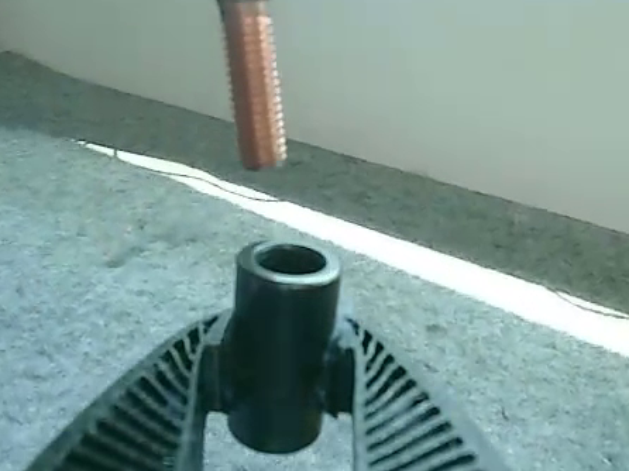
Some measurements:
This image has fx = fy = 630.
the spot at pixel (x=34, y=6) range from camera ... 0.657 meters.
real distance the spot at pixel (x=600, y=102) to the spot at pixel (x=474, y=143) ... 0.092 meters.
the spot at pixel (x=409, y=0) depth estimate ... 0.460 meters.
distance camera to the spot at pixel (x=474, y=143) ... 0.484 meters.
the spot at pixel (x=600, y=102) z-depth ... 0.428 meters.
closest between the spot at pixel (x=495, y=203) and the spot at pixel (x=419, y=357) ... The spot at pixel (x=419, y=357).
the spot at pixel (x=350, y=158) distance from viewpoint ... 0.537 meters.
